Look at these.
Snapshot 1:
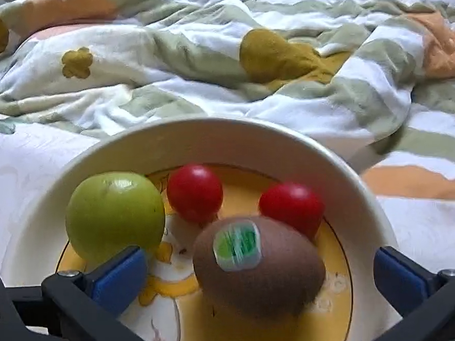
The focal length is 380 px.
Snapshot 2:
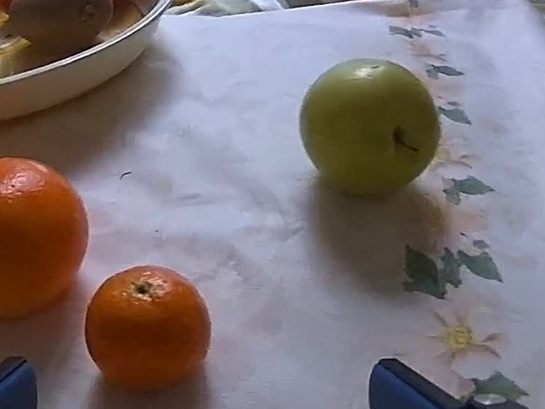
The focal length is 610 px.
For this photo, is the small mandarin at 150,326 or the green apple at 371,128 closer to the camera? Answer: small mandarin
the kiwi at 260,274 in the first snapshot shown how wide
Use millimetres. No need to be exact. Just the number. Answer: 58
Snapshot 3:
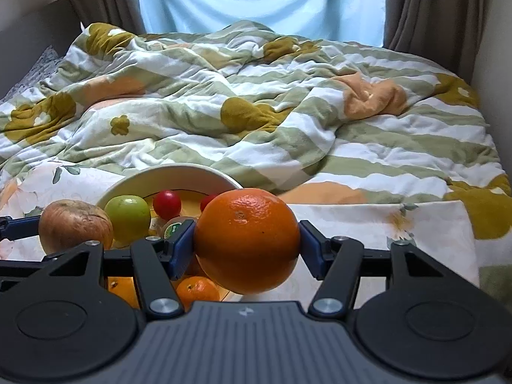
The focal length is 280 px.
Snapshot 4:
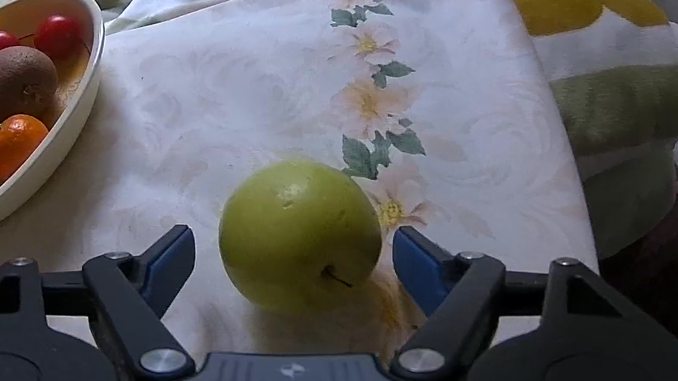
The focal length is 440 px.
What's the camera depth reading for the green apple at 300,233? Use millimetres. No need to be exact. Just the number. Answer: 112
